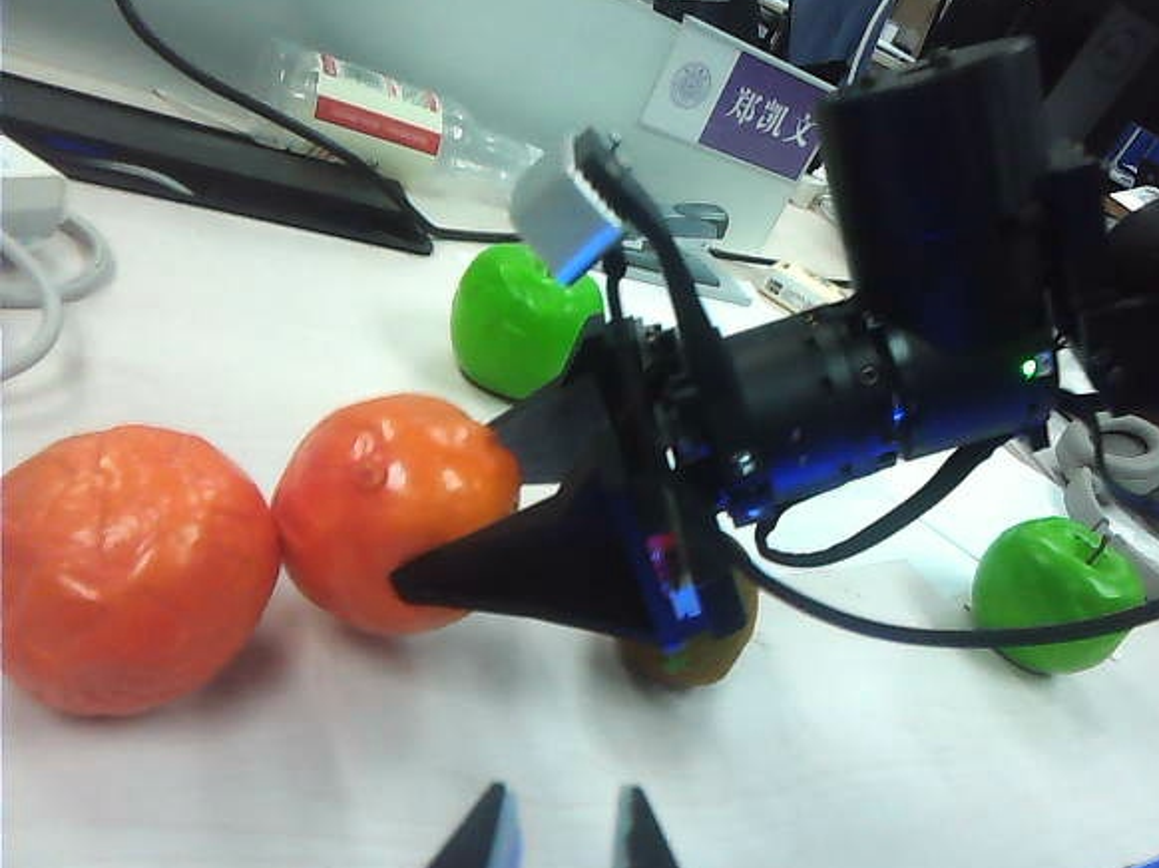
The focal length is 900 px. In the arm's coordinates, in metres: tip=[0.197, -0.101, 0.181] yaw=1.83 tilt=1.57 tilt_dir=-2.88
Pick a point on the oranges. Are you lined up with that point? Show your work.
Oranges: at (389, 506)
Where the gripper would land if lowered vertically: below the image
Gap right in the image ≈ -0.039 m
Gap up in the image ≈ 0.152 m
Image right, in the arm's axes = (cos(yaw), sin(yaw)) = (cos(1.83), sin(1.83)) = (-0.256, 0.967)
Image up, in the arm's axes = (-sin(yaw), cos(yaw)) = (-0.967, -0.256)
Move = gap right × image right + gap up × image up = -0.039 × (-0.256, 0.967) + 0.152 × (-0.967, -0.256) = (-0.137, -0.077) m
New position = tip + move = (0.197, -0.101) + (-0.137, -0.077) = (0.060, -0.178) m
Length of the move = √((-0.137)² + (-0.077)²) = 0.157 m
Lined up (within 0.02 m)? 0.157 ≥ 0.02, so no
